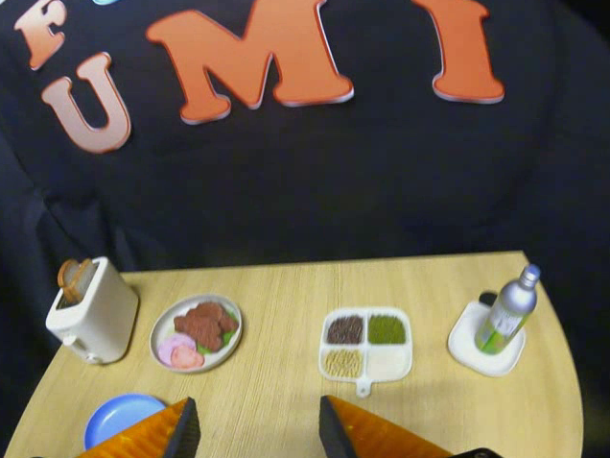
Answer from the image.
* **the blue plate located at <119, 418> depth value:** 37.2 cm.
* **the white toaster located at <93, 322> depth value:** 45.5 cm.
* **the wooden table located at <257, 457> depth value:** 31.8 cm.
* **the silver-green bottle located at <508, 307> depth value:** 34.1 cm.
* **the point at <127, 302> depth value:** 59.7 cm.
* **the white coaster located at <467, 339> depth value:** 43.6 cm.
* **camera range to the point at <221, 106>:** 55.7 cm.
